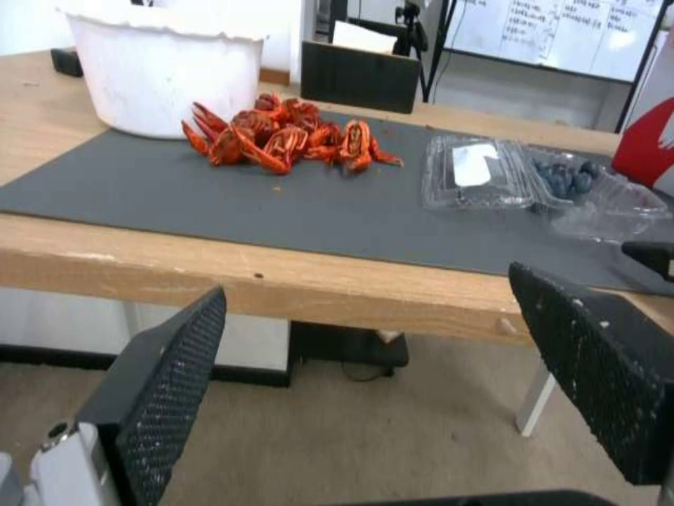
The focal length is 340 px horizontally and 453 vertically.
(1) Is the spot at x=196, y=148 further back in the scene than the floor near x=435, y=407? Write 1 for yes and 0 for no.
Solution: 0
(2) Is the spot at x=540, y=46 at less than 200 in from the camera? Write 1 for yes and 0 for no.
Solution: 1
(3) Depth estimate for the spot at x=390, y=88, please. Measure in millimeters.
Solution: ~667 mm
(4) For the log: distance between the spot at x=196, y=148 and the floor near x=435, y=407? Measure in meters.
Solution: ~1.08 m
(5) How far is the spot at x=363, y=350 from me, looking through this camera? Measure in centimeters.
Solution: ~124 cm
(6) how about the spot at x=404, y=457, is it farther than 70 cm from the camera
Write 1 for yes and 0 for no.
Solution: 1
